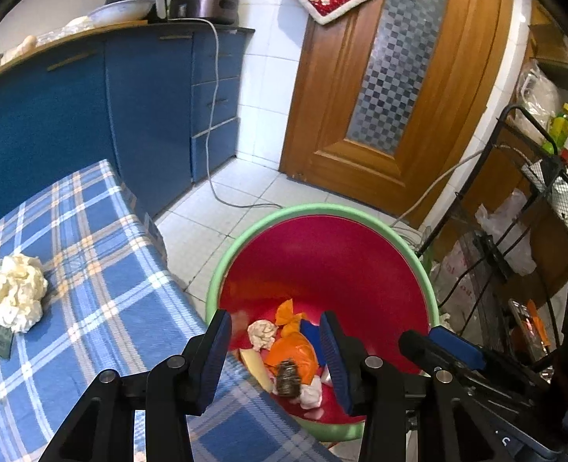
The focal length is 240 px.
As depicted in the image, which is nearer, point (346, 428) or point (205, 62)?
point (346, 428)

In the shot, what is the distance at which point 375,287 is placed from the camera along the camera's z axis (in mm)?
311

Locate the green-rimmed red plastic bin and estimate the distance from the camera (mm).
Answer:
(324, 256), 327 mm

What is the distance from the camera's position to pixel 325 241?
1.013 ft

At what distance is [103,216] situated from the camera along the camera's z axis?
202 mm

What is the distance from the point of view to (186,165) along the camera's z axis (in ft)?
3.22

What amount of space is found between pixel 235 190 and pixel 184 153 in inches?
12.96

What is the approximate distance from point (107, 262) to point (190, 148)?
36.11 inches

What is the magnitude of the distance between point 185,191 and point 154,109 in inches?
18.71

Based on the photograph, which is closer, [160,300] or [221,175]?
[160,300]

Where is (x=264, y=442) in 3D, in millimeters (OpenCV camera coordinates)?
(-10, 120, 99)

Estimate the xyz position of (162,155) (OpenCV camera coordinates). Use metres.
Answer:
(-0.456, -0.296, 0.805)

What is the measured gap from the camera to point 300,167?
4.038ft

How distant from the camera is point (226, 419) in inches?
4.17

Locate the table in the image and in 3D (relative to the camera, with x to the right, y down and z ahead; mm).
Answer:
(99, 283), at (-149, 39, 151)

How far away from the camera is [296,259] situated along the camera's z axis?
327 mm

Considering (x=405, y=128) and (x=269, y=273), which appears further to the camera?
(x=405, y=128)

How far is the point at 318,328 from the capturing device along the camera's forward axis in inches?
15.70

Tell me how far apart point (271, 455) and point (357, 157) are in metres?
1.17
